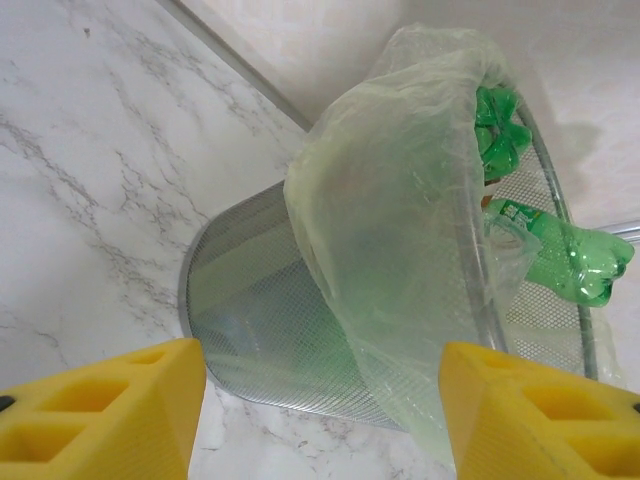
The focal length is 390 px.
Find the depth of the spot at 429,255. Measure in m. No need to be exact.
Somewhere near 0.17 metres.

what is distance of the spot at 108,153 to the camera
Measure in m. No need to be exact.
I'd estimate 0.34 metres.

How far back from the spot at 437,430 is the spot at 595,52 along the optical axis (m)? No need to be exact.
Just about 0.23 metres.

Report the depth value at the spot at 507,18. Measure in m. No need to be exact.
Roughly 0.41 metres from the viewpoint.

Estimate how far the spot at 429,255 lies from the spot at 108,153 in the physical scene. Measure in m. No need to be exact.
Straight line: 0.30 metres.

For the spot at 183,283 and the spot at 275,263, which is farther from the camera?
The spot at 183,283 is deeper.

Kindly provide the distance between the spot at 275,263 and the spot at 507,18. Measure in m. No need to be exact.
Roughly 0.37 metres in a straight line.

